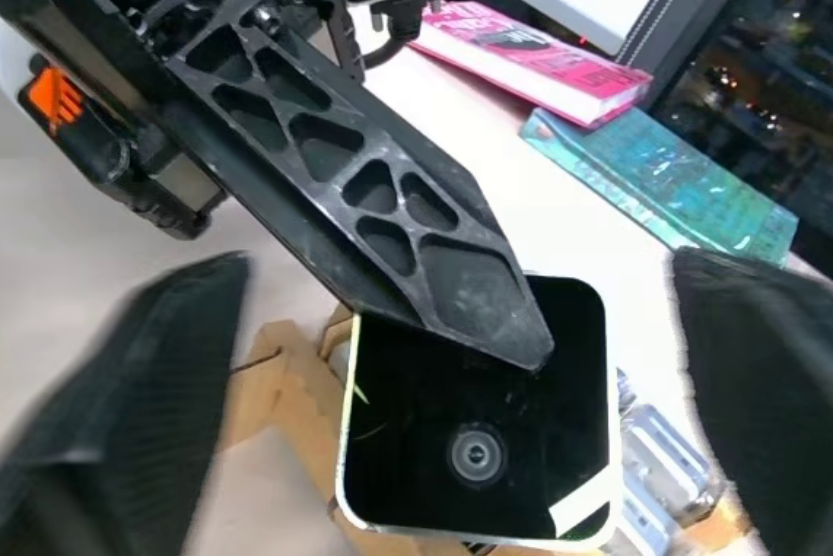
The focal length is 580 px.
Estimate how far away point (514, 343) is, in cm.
9.1
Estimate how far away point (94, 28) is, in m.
0.086
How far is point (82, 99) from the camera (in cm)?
11.0
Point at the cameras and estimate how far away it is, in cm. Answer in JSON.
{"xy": [477, 441], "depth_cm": 9.5}
